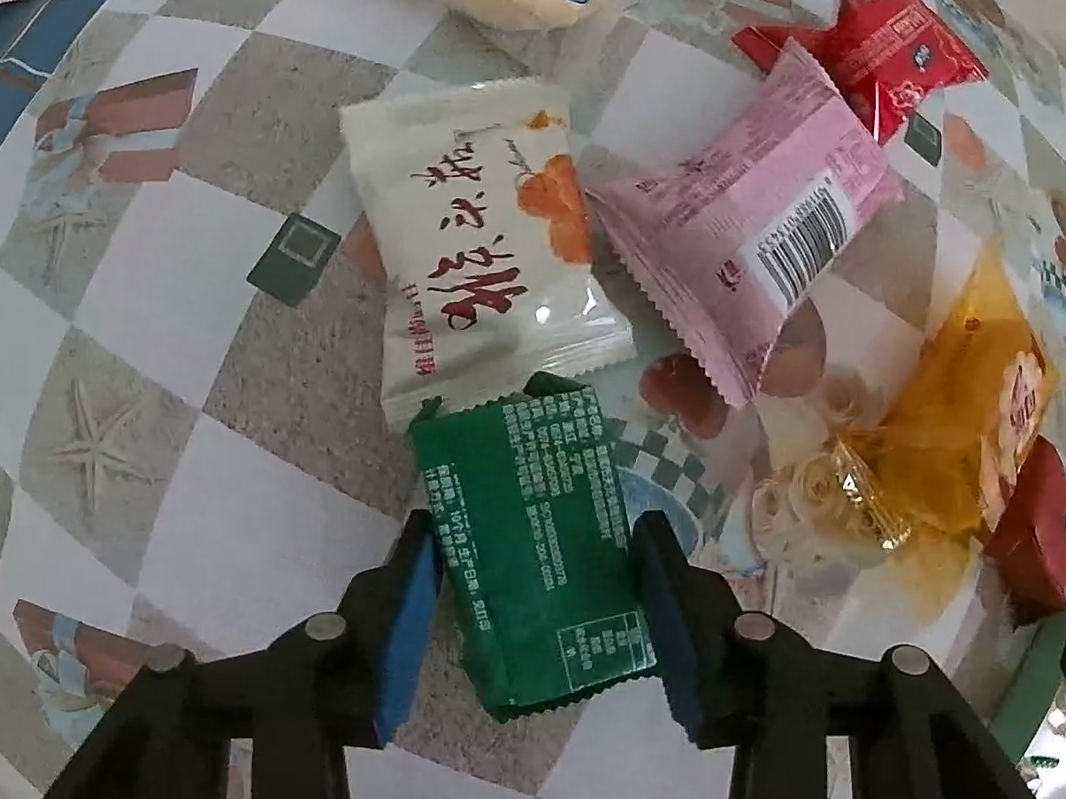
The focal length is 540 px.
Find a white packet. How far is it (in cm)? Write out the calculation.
Pixel: (463, 179)
Edges: (384, 265), (585, 210)
Size in the image = sqrt((585 - 384)^2 + (265 - 210)^2) = 208 px
True size ≈ 5.1 cm
Depth = focal length * true size / size in the image = 540 * 5.1 / 208 = 13.2 cm
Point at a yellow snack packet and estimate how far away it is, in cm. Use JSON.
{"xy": [950, 447], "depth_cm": 11.1}
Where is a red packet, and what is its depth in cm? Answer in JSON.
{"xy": [886, 51], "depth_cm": 12.4}
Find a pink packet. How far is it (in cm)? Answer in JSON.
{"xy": [729, 239], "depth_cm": 11.5}
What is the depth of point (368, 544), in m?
0.132
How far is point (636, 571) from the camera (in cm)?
11.0
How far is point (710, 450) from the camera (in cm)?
14.2
